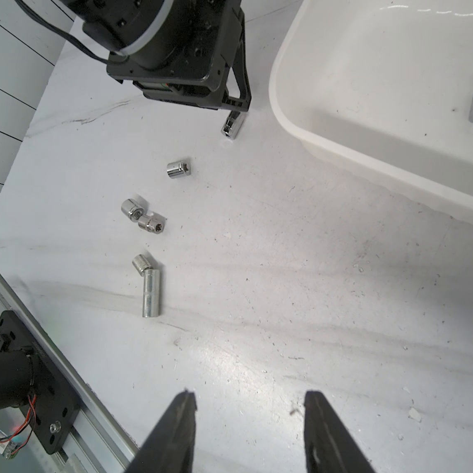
The short socket @ (150, 224) — how far ahead of the fingertips along the approach axis in centimetres? -> 22.9
Is the short socket @ (150, 224) right of the gripper or left of it? -> left
